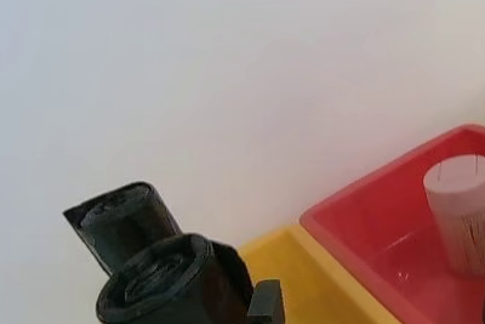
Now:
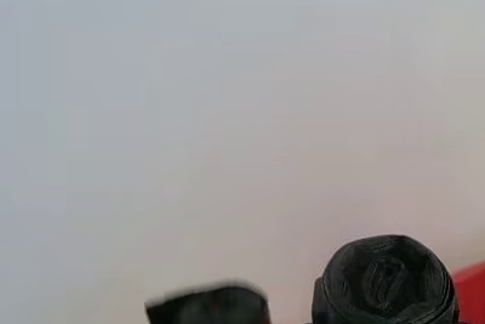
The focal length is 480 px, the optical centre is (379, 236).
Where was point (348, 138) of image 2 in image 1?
[280, 39]
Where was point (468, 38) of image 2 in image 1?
out of view
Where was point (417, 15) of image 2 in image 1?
out of view
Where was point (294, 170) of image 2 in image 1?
[231, 83]
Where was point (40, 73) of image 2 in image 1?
out of view
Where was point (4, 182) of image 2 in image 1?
out of view
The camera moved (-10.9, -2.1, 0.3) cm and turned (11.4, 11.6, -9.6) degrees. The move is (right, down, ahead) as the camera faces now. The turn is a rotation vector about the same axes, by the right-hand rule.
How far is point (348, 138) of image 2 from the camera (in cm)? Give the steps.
Match in image 1: (280, 39)
Lens distortion: small
Corrected for the turn = (280, 39) rotated by (-11.4, -11.6, 9.6) degrees = (210, 114)
Parallax in x = 210 - 348 = -138 px
Pixels from centre = 210 - 379 = -169 px
Depth = (focal length * move right - pixels from centre * move ahead) / parallax = (480 * (-10.9) - (-169) * 0.3) / (-138) = (-5232 - (-50.7)) / (-138) = -5181.3 / (-138) = 37.5 cm
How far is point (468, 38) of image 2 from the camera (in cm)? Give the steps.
Match in image 1: out of view, so can't triangulate
Depth: about 42.1 cm
